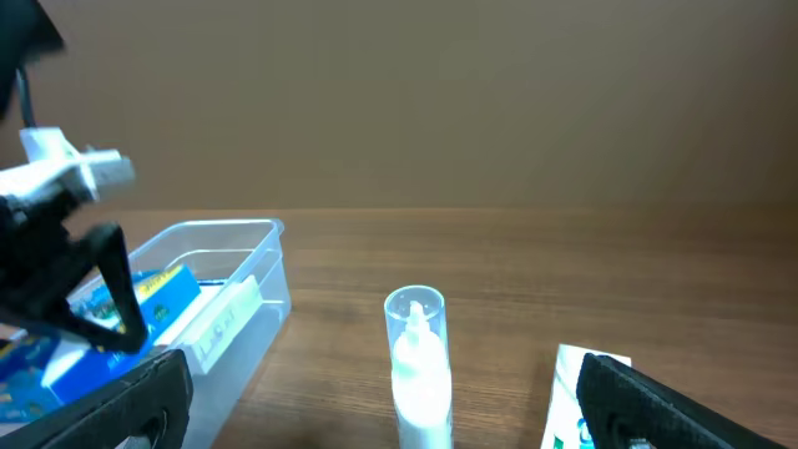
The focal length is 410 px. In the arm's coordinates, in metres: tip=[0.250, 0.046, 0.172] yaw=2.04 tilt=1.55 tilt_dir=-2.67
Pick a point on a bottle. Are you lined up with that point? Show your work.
Bottle: pixel (414, 303)
Spot straight below the gripper: below the image
Error right in the image ≈ 0.005 m
Error up in the image ≈ 0.089 m
Image right, in the arm's axes = (cos(yaw), sin(yaw)) = (cos(2.04), sin(2.04)) = (-0.452, 0.892)
Image up, in the arm's axes = (-sin(yaw), cos(yaw)) = (-0.892, -0.452)
Move = error right * image right + error up * image up = 0.005 * (-0.452, 0.892) + 0.089 * (-0.892, -0.452) = (-0.082, -0.036) m
Goal = tip + move = (0.250, 0.046) + (-0.082, -0.036) = (0.168, 0.010) m
Length of the move = sqrt((-0.082)^2 + (-0.036)^2) = 0.090 m
Lined up (within 0.02 m)? 0.090 >= 0.02, so no
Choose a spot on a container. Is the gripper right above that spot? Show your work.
Container: pixel (228, 250)
Spot straight below the gripper: below the image
Error right in the image ≈ -0.188 m
Error up in the image ≈ 0.294 m
Image right, in the arm's axes = (cos(yaw), sin(yaw)) = (cos(2.04), sin(2.04)) = (-0.452, 0.892)
Image up, in the arm's axes = (-sin(yaw), cos(yaw)) = (-0.892, -0.452)
Move = error right * image right + error up * image up = -0.188 * (-0.452, 0.892) + 0.294 * (-0.892, -0.452) = (-0.177, -0.301) m
Goal = tip + move = (0.250, 0.046) + (-0.177, -0.301) = (0.073, -0.255) m
Length of the move = sqrt((-0.177)^2 + (-0.301)^2) = 0.349 m
Lined up (within 0.02 m)? 0.349 >= 0.02, so no
